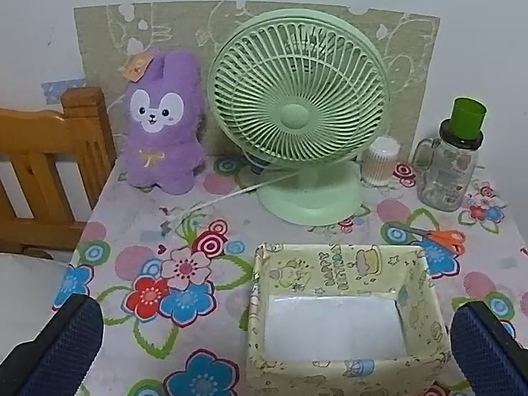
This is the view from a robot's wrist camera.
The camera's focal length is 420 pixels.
[request] If the camera pans left, does the purple plush leave the frame later or earlier than whatever is at the centre right now?
[reply] later
[request] From the camera's view, which way should the green desk fan not be slid if it is meant to get closer to the purple plush sideways: right or left?
[reply] right
[request] Does a band rising from the image's bottom edge touch the purple plush before it touches the green desk fan?
[reply] yes
